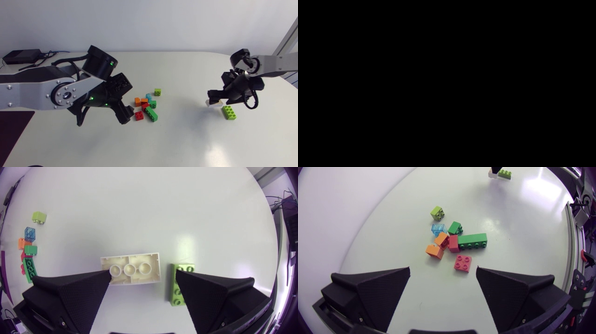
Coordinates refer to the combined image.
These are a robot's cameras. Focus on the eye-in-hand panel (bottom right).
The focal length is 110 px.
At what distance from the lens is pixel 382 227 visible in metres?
0.397

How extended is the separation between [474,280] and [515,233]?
15.3 cm

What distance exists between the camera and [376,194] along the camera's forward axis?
1.611 ft

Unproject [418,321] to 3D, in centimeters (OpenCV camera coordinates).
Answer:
(-5.7, 19.4, 20.1)

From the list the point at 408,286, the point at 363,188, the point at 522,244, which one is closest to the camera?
the point at 522,244

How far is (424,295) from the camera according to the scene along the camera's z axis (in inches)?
8.97

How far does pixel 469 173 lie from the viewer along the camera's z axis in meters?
0.376

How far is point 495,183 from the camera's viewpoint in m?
0.307

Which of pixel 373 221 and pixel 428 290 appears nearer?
pixel 428 290

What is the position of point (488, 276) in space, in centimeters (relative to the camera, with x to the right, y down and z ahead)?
(4.3, 3.1, 8.7)

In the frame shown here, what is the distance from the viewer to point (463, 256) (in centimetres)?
22.2

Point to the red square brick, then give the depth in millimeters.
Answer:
(463, 263), 214 millimeters

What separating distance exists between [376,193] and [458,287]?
25.16 inches

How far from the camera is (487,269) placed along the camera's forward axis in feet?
0.306

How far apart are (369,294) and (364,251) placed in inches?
17.73

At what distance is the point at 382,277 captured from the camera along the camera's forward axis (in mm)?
63

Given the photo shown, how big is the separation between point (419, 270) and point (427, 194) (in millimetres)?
294

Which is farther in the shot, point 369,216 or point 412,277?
point 369,216
